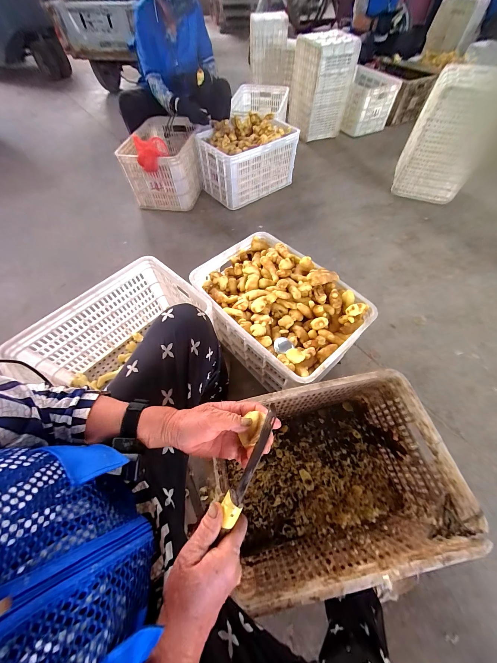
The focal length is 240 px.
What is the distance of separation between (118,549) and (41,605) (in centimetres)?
6.2

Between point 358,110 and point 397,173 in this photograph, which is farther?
point 358,110

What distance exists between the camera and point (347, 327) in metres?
0.712

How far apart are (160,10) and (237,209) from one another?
3.274ft

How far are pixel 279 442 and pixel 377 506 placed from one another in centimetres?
31.7

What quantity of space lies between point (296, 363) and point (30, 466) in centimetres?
53.9

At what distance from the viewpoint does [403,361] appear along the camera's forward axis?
929 millimetres

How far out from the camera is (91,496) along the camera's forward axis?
24.6 cm

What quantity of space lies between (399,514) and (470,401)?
0.522 meters

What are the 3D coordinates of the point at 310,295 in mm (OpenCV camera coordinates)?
(198, -117, 759)

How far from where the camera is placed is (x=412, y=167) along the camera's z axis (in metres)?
1.393

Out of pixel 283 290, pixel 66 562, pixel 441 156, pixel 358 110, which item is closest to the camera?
pixel 66 562

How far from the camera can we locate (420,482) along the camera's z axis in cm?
60.5

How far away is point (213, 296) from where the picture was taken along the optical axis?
0.791 meters

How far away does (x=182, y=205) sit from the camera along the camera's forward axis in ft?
4.560

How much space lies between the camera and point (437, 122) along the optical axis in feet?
3.984

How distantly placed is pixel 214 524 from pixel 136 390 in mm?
253

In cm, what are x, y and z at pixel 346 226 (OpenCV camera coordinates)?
(55.8, -59.8, 134.9)

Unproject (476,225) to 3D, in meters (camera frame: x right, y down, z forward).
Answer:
(1.352, -0.631, 1.404)

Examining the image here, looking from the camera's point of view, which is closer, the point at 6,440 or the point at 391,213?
the point at 6,440

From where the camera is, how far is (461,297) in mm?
1104

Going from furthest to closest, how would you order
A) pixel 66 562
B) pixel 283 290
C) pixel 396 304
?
pixel 396 304
pixel 283 290
pixel 66 562

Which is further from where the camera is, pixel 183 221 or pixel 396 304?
pixel 183 221
